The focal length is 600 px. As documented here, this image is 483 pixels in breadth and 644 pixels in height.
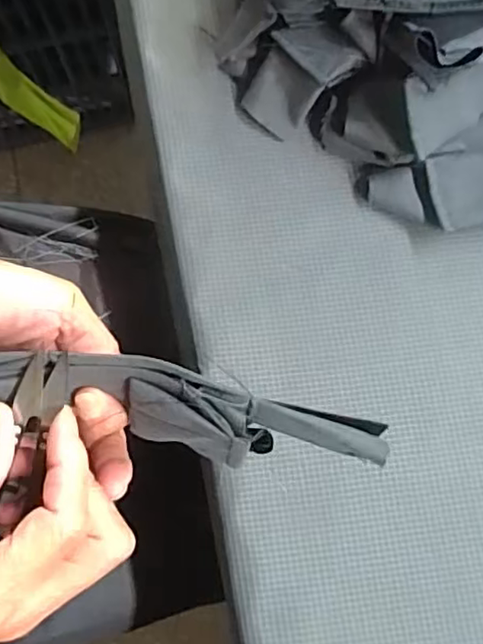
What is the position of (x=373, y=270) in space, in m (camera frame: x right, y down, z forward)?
(0.079, -0.032, 0.363)

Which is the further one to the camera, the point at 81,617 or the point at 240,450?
the point at 81,617

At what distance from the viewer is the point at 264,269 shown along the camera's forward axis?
35.7 cm

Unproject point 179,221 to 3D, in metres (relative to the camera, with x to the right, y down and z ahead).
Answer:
(-0.038, -0.061, 0.356)

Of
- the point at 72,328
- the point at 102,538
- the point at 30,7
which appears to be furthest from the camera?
the point at 30,7

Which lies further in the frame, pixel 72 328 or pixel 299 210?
pixel 299 210

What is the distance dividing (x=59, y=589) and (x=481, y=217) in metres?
0.288

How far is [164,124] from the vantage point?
1.201 feet

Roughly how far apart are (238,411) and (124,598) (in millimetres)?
292

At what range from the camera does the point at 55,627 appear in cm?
42.4

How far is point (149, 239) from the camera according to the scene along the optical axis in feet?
1.553

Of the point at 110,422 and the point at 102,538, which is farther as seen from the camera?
the point at 110,422

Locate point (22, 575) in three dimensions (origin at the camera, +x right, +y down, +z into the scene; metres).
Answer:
(-0.074, 0.084, 0.201)

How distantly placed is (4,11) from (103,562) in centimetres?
85.8

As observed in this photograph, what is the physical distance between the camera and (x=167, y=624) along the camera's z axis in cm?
108.0

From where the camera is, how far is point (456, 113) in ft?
1.135

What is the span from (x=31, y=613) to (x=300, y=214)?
0.252m

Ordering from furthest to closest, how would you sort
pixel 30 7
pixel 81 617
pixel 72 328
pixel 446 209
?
1. pixel 30 7
2. pixel 81 617
3. pixel 446 209
4. pixel 72 328

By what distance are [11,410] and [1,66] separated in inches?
31.54

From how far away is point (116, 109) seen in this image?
3.976ft

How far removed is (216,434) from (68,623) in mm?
283

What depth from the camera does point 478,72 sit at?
1.128ft

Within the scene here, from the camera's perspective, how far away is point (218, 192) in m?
0.363
